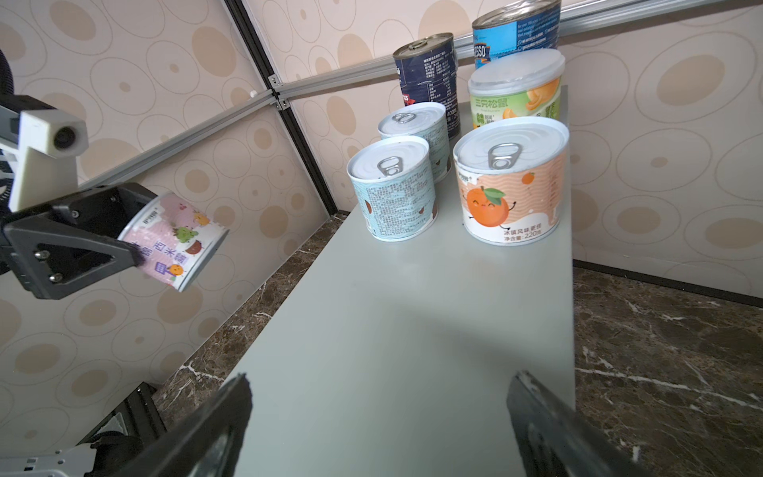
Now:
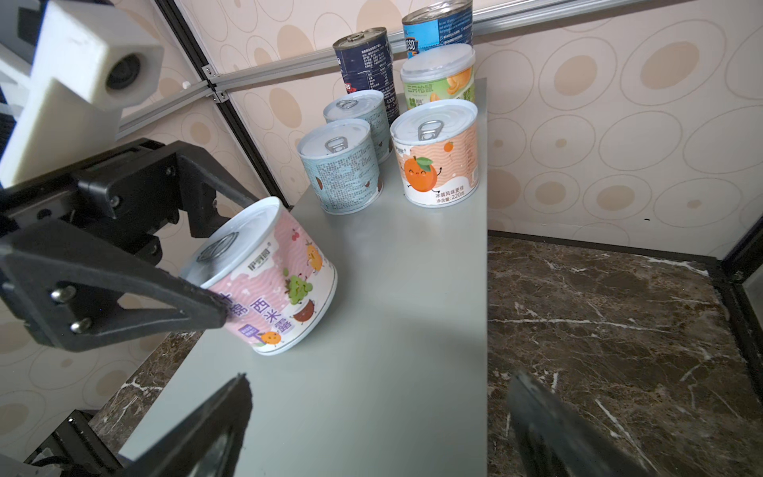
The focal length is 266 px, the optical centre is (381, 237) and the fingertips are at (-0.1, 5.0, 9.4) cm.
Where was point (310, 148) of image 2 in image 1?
[361, 167]
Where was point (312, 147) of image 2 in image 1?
[363, 167]
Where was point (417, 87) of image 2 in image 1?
[488, 101]
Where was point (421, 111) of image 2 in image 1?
[492, 129]
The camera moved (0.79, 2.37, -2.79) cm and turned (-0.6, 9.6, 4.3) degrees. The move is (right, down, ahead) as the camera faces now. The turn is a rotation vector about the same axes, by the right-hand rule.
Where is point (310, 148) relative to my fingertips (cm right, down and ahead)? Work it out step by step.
Match in image 1: (361, 167)
Lens distortion: small
Without the rotation = (361, 167) rotated by (0.6, -9.6, -4.3) degrees = (310, 165)
Disparity in y = 165 - 148 = 17 px
Pixels from centre = 165 - 237 = -72 px
Depth = (focal length · move down - pixels from centre · move ahead) / disparity = (266 · 2.37 - (-72) · (-2.79)) / 17 = (630.42 - 200.88) / 17 = 429.54 / 17 = 25.3 cm
Right of the camera ≈ -6.8 cm
Down from the camera ≈ -8.0 cm
From the fingertips = (right, down, depth) - fingertips = (-6.8, -8.0, 25.3) - (-0.1, 5.0, 9.4) = (-6.7, -13.0, 15.9) cm
Between the fingers? no
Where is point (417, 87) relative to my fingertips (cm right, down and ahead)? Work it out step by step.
Match in image 1: (488, 101)
Lens distortion: small
Without the rotation = (488, 101) rotated by (0.6, -9.6, -4.3) degrees = (430, 98)
Disparity in x = 430 - 417 = 13 px
Pixels from centre = 430 - 381 = 49 px
Depth = (focal length · move right - pixels from centre · move ahead) / disparity = (266 · 0.79 - 49 · (-2.79)) / 13 = (210.14 - (-136.71)) / 13 = 346.85 / 13 = 26.7 cm
Right of the camera ≈ 3.6 cm
Down from the camera ≈ -14.1 cm
From the fingertips = (right, down, depth) - fingertips = (3.6, -14.1, 26.7) - (-0.1, 5.0, 9.4) = (3.7, -19.1, 17.3) cm
Between the fingers? no
